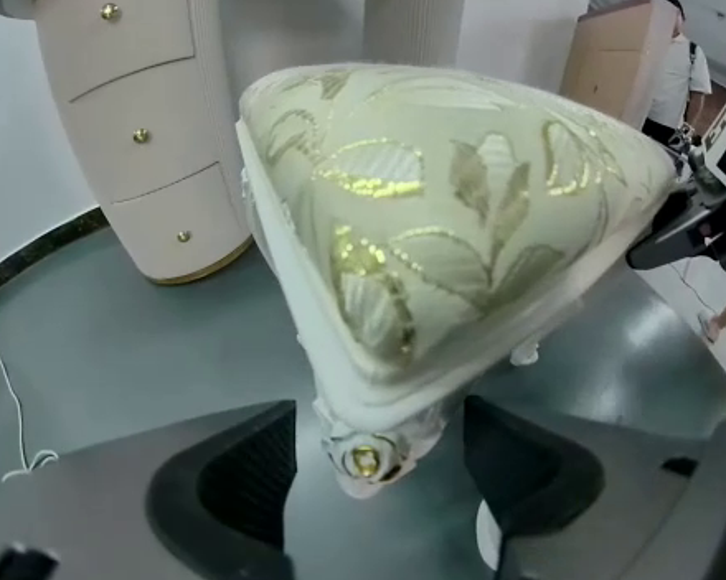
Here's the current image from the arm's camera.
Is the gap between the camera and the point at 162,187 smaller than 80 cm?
yes
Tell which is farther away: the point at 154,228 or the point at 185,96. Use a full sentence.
When the point at 154,228 and the point at 185,96 are compared by camera distance, the farther is the point at 154,228.
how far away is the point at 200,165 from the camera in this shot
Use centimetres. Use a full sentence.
The z-distance from the camera to the point at 200,165 is 43.3 cm.
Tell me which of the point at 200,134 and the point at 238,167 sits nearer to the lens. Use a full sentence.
Checking the point at 200,134 against the point at 238,167, the one with less depth is the point at 200,134.
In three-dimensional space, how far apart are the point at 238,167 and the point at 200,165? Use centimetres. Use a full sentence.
The distance of the point at 238,167 from the point at 200,165 is about 10.0 cm.
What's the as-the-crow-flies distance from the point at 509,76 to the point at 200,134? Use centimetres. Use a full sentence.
The point at 200,134 lies at a distance from the point at 509,76 of about 142.5 cm.
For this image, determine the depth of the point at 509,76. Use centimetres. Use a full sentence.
The point at 509,76 is at a depth of 90.9 cm.
